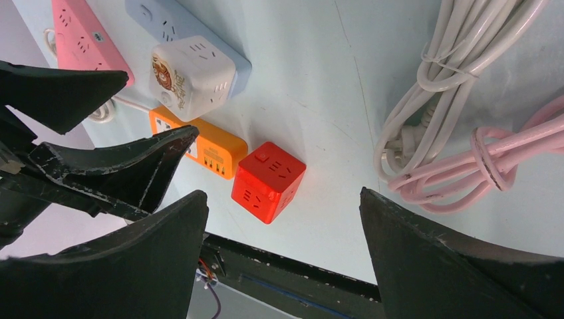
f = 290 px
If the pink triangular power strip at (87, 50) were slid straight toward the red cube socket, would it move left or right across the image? right
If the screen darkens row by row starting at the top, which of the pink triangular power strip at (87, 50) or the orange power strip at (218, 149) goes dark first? the pink triangular power strip
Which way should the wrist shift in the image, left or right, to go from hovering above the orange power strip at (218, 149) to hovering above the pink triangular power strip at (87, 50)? left
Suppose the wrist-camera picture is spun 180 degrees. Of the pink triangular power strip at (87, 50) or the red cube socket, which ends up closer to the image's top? the red cube socket
